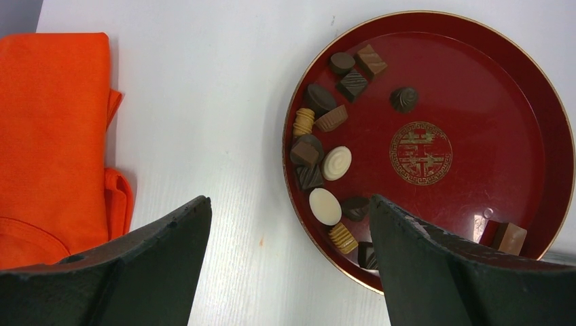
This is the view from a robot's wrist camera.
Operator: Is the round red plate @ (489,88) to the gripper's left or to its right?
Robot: right
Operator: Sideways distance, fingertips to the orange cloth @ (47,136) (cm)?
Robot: left by 24.3
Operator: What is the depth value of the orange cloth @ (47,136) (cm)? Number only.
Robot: 29.2
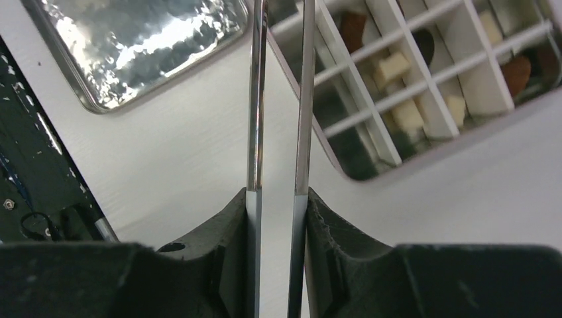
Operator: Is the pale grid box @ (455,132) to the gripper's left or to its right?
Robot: right
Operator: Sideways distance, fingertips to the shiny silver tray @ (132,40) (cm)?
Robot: left by 13.9
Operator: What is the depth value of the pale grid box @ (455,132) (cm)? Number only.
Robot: 21.3
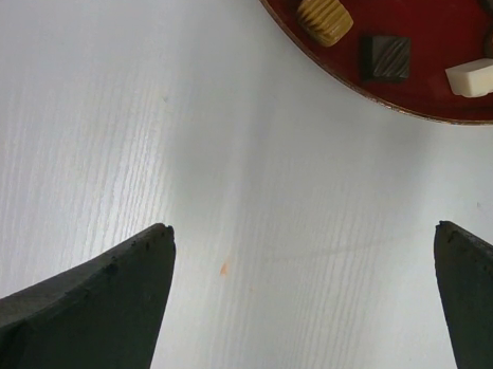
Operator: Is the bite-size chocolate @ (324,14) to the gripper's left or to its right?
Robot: right
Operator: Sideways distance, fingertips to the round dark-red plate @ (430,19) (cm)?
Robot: right by 7.5
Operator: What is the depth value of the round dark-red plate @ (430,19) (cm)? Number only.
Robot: 27.2
